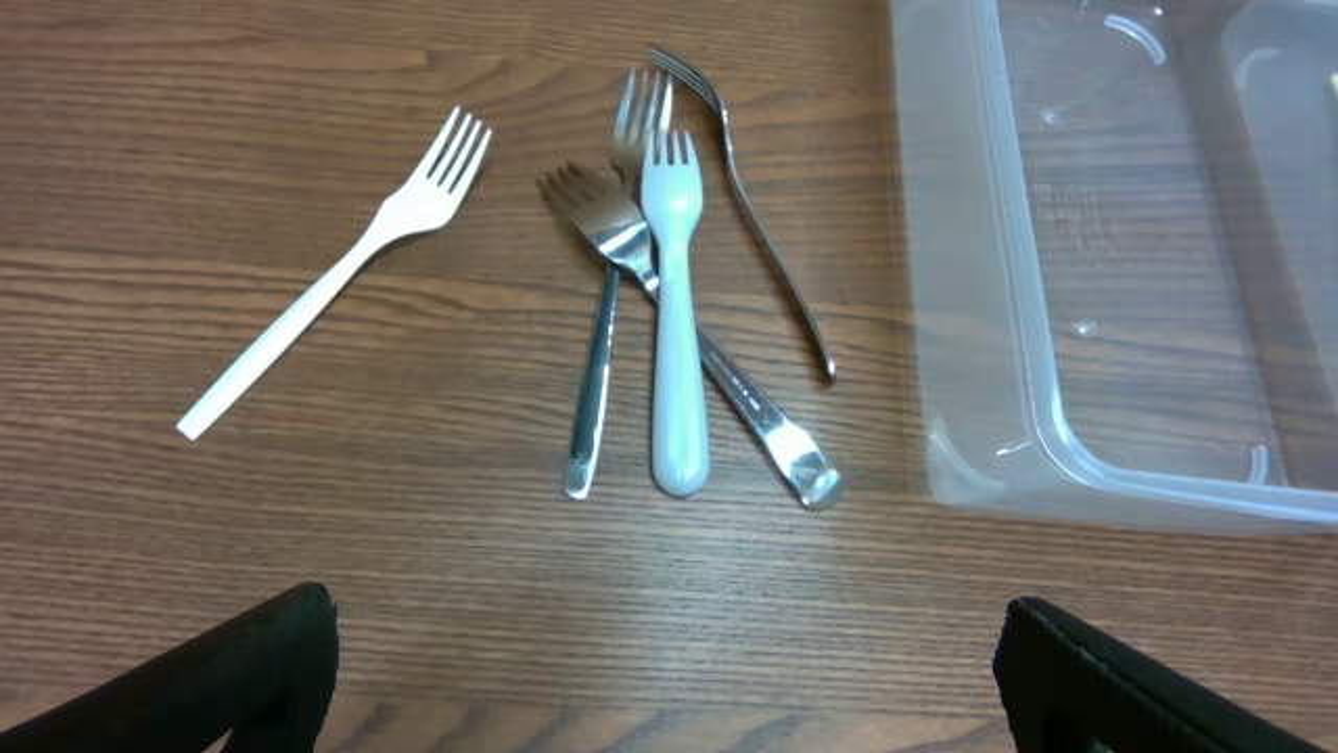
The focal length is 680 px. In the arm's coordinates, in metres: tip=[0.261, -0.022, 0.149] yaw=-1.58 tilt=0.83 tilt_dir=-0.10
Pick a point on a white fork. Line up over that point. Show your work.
White fork: pixel (335, 283)
Where the gripper would land: (621, 630)
Error right in the picture: about -0.122 m
Error up in the picture: about 0.131 m
Picture right, in the arm's axes = (cos(yaw), sin(yaw)) = (cos(-1.58), sin(-1.58)) = (-0.009, -1.000)
Picture up, in the arm's axes = (-sin(yaw), cos(yaw)) = (1.000, -0.009)
Move = error right * picture right + error up * picture up = -0.122 * (-0.009, -1.000) + 0.131 * (1.000, -0.009) = (0.132, 0.121) m
Target = tip + move = (0.261, -0.022) + (0.132, 0.121) = (0.393, 0.099) m
Length of the move = sqrt(0.132^2 + 0.121^2) = 0.179 m
Already lined up (within 0.02 m)? 0.179 >= 0.02, so no
